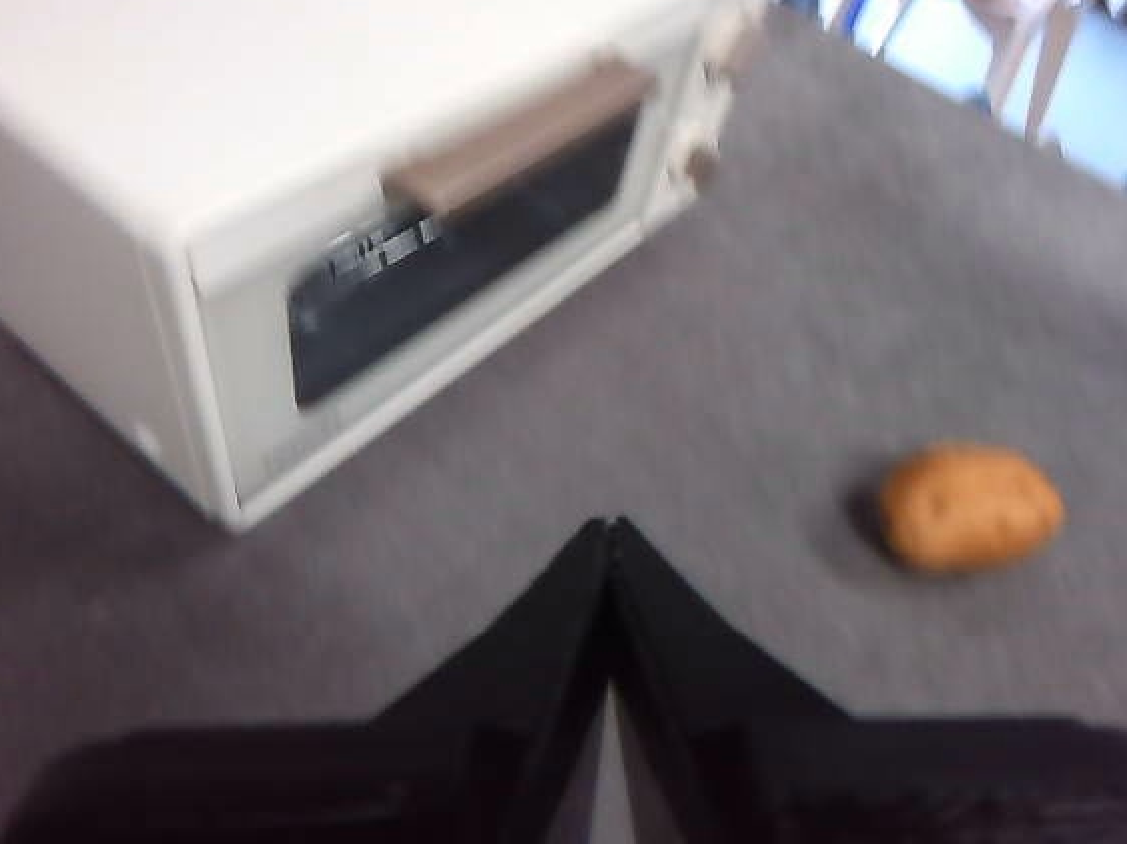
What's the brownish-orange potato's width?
Something like 61 millimeters.

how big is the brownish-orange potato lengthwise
88 millimeters or so.

